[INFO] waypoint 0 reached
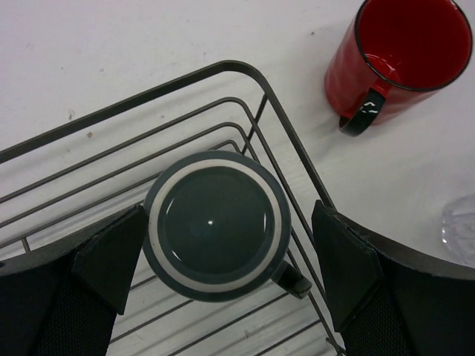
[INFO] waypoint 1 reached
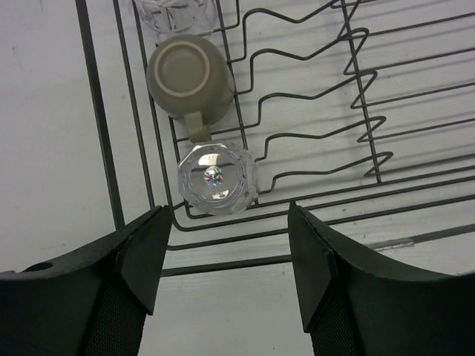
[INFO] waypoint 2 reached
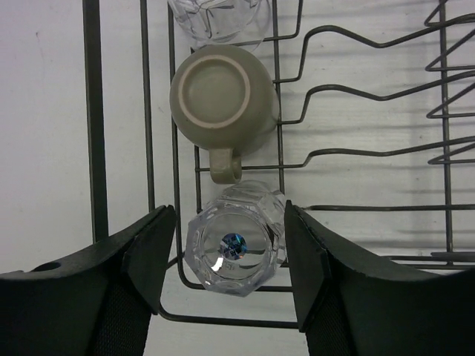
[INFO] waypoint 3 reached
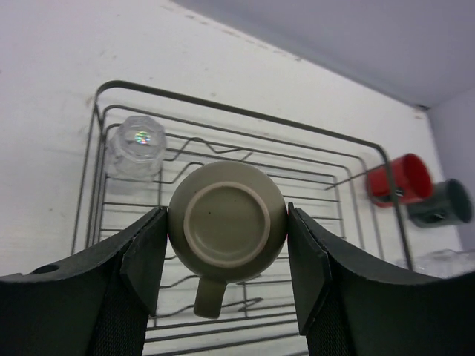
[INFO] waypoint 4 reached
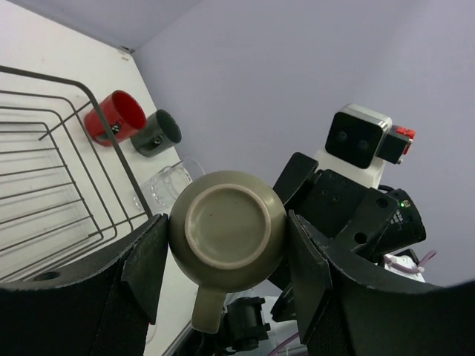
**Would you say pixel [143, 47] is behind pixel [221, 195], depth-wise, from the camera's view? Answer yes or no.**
yes

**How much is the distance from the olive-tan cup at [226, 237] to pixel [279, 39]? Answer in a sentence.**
The distance of the olive-tan cup at [226, 237] from pixel [279, 39] is about 77.8 cm.

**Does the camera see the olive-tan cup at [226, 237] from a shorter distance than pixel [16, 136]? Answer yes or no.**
yes

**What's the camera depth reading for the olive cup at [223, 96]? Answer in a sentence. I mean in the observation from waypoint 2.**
The range from the camera to the olive cup at [223, 96] is 15.6 cm.

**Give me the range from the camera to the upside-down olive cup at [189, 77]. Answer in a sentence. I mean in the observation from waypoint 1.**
The upside-down olive cup at [189, 77] appears at a camera distance of 20.7 cm.

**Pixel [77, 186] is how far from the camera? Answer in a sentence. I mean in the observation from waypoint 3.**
The camera is separated from pixel [77, 186] by 32.9 cm.

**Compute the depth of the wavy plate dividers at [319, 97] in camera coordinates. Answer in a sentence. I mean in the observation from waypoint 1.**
The distance from the camera to the wavy plate dividers at [319, 97] comes out to 27.8 cm.

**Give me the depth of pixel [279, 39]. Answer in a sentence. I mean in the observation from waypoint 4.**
The estimated depth of pixel [279, 39] from the camera is 78.8 cm.

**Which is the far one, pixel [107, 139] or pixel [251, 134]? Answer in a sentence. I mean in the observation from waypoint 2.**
Of pixel [107, 139] and pixel [251, 134], the more distant from the viewpoint is pixel [107, 139].

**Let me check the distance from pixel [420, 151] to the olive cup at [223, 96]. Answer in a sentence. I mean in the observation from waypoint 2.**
The vector from pixel [420, 151] to the olive cup at [223, 96] has a length of 15.4 cm.

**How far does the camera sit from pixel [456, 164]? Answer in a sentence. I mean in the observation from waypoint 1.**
The photo places pixel [456, 164] at a depth of 27.3 cm.

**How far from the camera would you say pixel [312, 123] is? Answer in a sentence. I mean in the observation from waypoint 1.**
The distance from the camera to pixel [312, 123] comes out to 27.9 cm.

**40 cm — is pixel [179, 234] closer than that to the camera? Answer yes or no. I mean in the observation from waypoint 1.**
yes

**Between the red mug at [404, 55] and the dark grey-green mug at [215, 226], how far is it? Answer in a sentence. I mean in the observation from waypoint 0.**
Measured point to point, the dark grey-green mug at [215, 226] and the red mug at [404, 55] are 23.2 cm apart.

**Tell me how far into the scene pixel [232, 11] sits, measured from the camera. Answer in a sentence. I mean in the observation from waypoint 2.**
By my estimate, pixel [232, 11] is 16.4 cm from the camera.

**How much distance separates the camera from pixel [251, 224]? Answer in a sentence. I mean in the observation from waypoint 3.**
Pixel [251, 224] has a depth from the camera of 14.1 cm.

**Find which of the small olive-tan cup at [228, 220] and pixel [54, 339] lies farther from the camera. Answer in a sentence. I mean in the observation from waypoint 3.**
Comparing how far the small olive-tan cup at [228, 220] and pixel [54, 339] are from the camera, the farther is the small olive-tan cup at [228, 220].

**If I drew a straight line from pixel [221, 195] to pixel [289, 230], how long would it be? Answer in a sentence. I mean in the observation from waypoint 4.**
Taking depth into account, pixel [221, 195] and pixel [289, 230] are 3.7 cm apart.

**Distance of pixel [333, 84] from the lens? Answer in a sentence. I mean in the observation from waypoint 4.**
Looking through the camera, pixel [333, 84] is about 76.2 cm away.

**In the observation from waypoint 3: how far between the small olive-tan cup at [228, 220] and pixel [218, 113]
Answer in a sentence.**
A straight line from the small olive-tan cup at [228, 220] to pixel [218, 113] would be 34.1 cm long.

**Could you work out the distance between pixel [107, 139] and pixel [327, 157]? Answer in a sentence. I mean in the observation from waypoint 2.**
A string stretched from pixel [107, 139] to pixel [327, 157] would measure 18.6 cm.

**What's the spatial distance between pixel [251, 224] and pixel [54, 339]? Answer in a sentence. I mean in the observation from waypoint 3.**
The real-world distance between pixel [251, 224] and pixel [54, 339] is approximately 9.2 cm.

